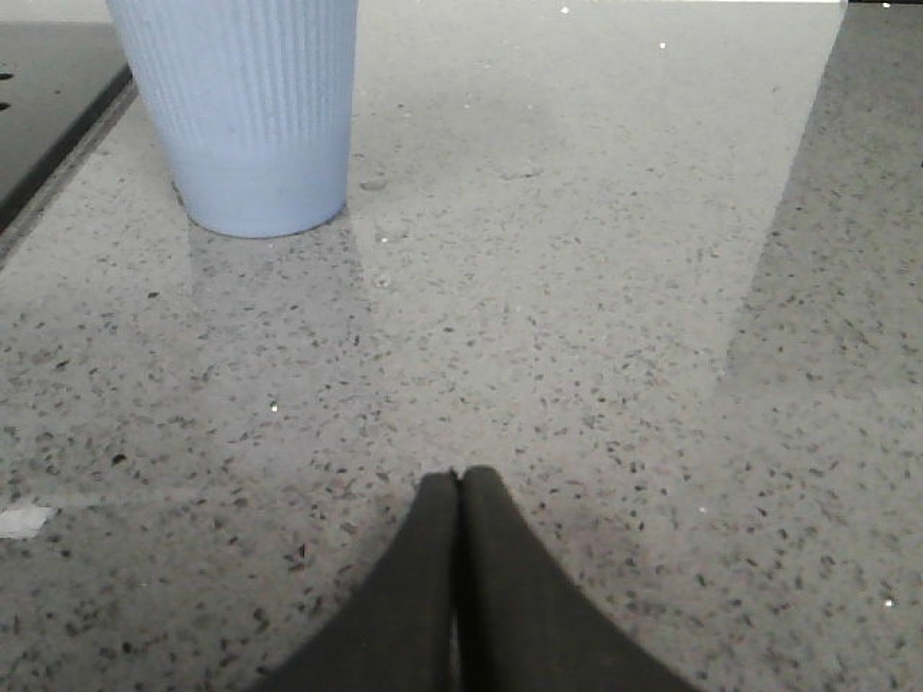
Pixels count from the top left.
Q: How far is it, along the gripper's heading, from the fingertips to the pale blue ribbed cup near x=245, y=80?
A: 11.5 centimetres.
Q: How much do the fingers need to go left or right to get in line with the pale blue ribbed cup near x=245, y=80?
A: 6.1 centimetres left.
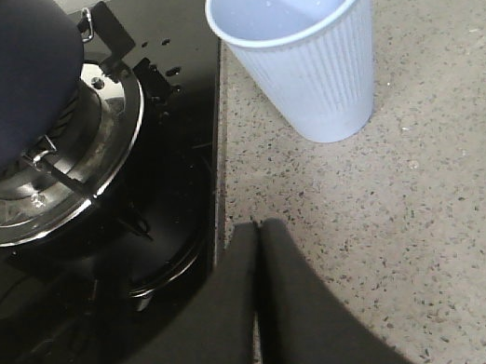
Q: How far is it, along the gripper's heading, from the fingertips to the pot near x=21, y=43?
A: 16.2 centimetres.
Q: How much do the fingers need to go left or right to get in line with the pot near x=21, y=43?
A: 13.4 centimetres left.
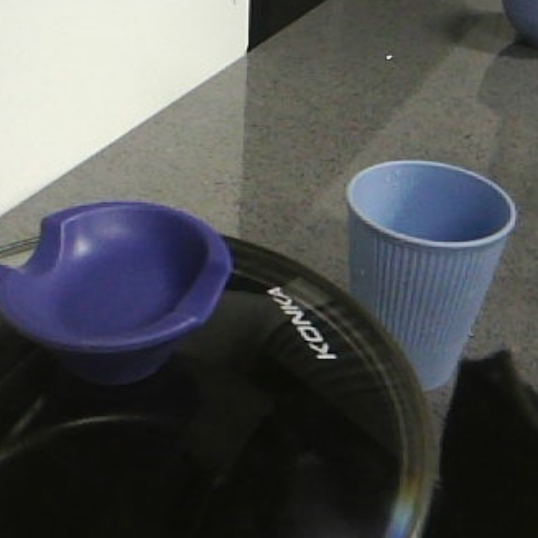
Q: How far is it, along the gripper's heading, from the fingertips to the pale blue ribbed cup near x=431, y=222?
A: 30.0 centimetres.
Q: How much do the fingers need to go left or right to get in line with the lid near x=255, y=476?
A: 1.6 centimetres right.
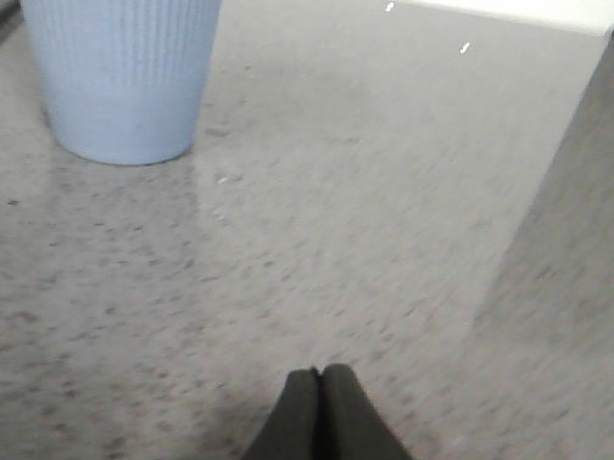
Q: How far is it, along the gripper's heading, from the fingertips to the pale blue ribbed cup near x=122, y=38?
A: 11.4 centimetres.
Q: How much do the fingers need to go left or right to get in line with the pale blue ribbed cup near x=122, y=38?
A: 6.7 centimetres left.
